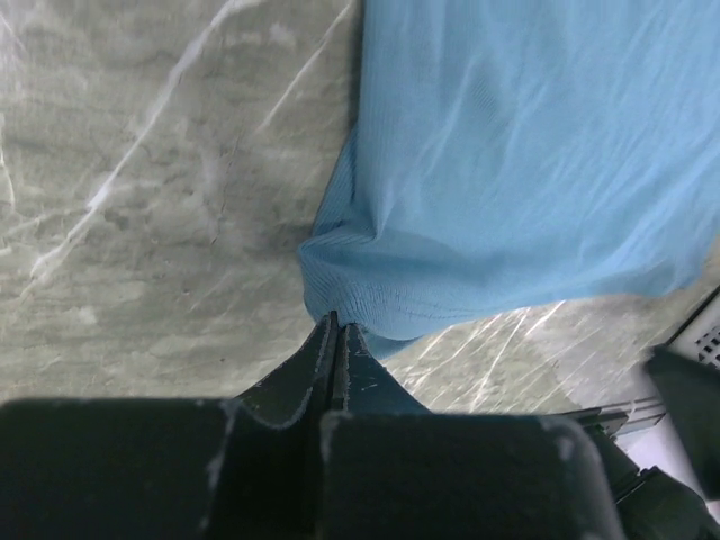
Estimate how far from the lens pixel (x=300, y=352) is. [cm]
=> 10.7 cm
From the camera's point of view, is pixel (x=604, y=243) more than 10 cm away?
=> yes
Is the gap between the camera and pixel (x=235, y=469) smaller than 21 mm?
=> no
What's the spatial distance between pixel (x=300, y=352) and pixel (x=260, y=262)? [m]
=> 0.081 m
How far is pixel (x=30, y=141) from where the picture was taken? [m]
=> 0.121 m
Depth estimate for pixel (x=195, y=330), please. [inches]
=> 7.3 in
